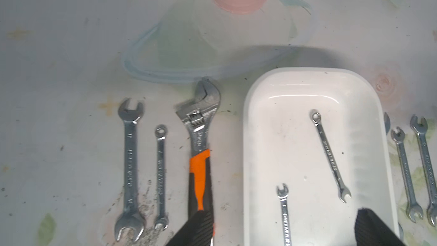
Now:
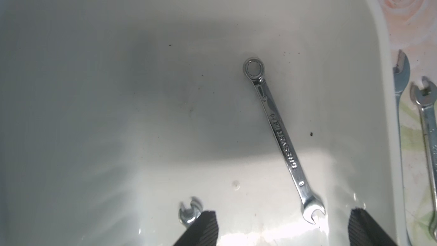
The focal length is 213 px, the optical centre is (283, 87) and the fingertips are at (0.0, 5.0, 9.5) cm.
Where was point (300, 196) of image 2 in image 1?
[338, 186]
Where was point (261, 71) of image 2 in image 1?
[319, 119]
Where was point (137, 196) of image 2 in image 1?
[257, 180]
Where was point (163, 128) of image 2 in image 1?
[270, 144]
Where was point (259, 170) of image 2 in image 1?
[317, 171]
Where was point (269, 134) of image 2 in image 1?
[323, 152]
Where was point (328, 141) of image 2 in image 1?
[351, 157]
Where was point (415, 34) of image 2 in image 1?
[392, 105]
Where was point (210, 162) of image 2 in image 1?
[292, 164]
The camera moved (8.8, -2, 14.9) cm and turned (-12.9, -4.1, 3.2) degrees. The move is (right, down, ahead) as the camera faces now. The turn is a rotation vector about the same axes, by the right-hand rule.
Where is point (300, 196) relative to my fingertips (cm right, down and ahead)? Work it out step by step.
Match in image 1: (338, 186)
Lens distortion: small
Corrected for the turn = (338, 186) rotated by (12.9, 4.1, -3.2) degrees = (354, 130)
Shift in y = 130 − 196 = -66 px
Pixels from centre = 130 − 87 = 43 px
Depth = (focal length × move down − pixels from centre × move ahead) ÷ shift = (213 × (-2) − 43 × 14.9) ÷ (-66) = (-426 − 640.7) ÷ (-66) = -1066.7 ÷ (-66) = 16.2 cm
Right of the camera ≈ 1.3 cm
Down from the camera ≈ 7.7 cm
Offset = (right, down, depth) − fingertips = (1.3, 7.7, 16.2) − (0.0, 5.0, 9.5) = (1.3, 2.7, 6.7) cm
Would closing now pinch that exact spot? no
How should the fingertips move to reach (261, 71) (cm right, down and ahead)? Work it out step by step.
Match in image 1: (319, 119)
Lens distortion: small
Corrected for the turn = (319, 119) rotated by (12.9, 4.1, -3.2) degrees = (335, 68)
Shift in x = 335 − 261 = 74 px
Pixels from centre = 335 − 283 = 52 px
Depth = (focal length × move right − pixels from centre × move ahead) ÷ shift = (213 × 8.8 − 52 × 14.9) ÷ 74 = (1874.4 − 774.8) ÷ 74 = 1099.6 ÷ 74 = 14.9 cm
Right of the camera = (x − centre x) × depth ÷ focal length = (261 − 283) × 14.9 ÷ 213 = -1.5 cm
Down from the camera = (y − centre y) × depth ÷ focal length = (71 − 87) × 14.9 ÷ 213 = -1.1 cm
Offset = (right, down, depth) − fingertips = (-1.5, -1.1, 14.9) − (0.0, 5.0, 9.5) = (-1.5, -6.1, 5.4) cm
Would closing now pinch that exact spot? no
